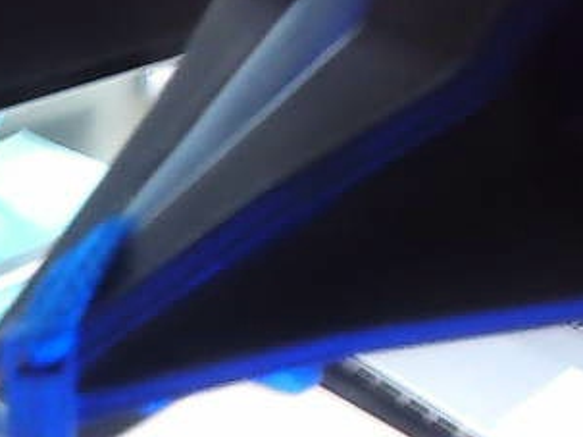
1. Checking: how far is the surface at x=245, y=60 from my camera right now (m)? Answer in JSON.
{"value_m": 0.104}
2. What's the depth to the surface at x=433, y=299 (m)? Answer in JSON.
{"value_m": 0.102}
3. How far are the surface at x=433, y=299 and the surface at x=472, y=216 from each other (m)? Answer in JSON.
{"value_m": 0.013}
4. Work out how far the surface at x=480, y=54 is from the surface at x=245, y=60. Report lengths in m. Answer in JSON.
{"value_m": 0.030}
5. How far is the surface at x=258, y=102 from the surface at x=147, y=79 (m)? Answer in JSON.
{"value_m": 0.729}
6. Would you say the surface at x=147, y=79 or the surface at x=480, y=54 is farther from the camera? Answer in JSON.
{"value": "surface at x=147, y=79"}
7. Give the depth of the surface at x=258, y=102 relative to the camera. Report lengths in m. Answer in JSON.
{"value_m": 0.099}
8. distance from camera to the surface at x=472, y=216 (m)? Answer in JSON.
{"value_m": 0.109}
